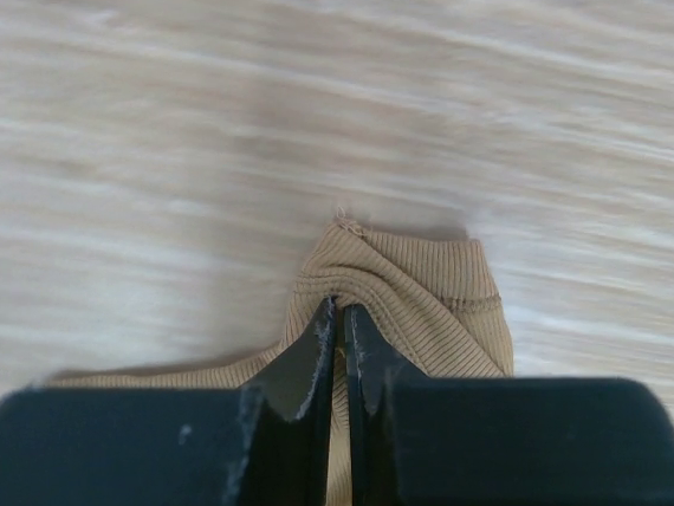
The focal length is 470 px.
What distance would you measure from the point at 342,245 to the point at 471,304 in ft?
0.148

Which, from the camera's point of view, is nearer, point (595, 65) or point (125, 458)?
point (125, 458)

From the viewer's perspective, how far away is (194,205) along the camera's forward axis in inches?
5.85

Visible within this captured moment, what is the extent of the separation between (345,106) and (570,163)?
0.074 meters

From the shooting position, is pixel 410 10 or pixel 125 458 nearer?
pixel 125 458

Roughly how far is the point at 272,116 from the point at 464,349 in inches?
3.74

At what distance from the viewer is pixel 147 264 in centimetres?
15.2

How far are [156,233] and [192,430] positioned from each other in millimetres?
129

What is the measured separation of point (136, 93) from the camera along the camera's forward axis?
142mm

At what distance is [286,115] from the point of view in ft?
0.469

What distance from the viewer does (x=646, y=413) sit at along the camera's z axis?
0.106 feet

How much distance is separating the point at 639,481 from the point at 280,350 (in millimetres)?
133

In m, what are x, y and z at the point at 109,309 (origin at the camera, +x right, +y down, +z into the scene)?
(-0.075, 0.019, 0.155)

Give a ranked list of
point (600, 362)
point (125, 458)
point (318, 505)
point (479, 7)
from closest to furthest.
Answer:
1. point (125, 458)
2. point (318, 505)
3. point (479, 7)
4. point (600, 362)

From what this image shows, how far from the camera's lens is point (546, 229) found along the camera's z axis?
0.150 metres

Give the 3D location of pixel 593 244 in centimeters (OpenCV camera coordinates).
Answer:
(8.5, -0.3, 15.0)

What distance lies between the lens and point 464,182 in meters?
0.147

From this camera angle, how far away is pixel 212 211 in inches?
5.86

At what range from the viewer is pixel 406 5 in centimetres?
13.7

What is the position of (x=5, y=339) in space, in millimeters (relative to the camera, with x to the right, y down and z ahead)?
(-111, 29, 158)

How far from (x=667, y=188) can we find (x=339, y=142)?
4.26 inches

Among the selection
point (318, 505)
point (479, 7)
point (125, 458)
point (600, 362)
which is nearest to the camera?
point (125, 458)
